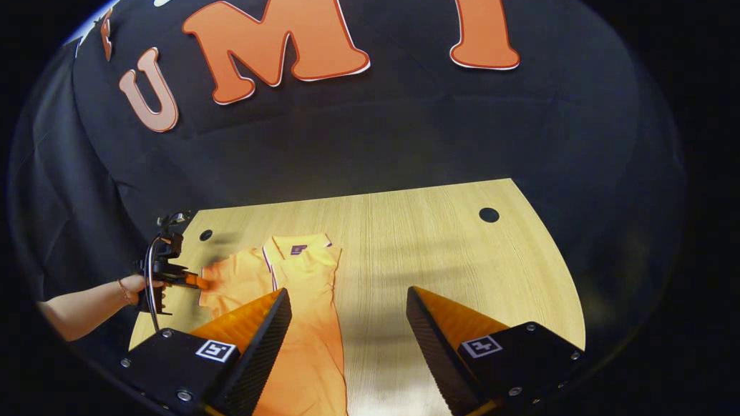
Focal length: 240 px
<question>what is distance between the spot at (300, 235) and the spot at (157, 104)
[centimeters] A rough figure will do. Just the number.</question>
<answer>60</answer>
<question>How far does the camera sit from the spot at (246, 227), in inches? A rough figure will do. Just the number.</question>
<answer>24</answer>
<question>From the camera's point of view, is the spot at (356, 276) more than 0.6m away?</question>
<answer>no</answer>
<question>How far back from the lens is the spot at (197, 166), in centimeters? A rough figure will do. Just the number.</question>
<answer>56</answer>
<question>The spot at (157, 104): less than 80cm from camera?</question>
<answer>yes</answer>
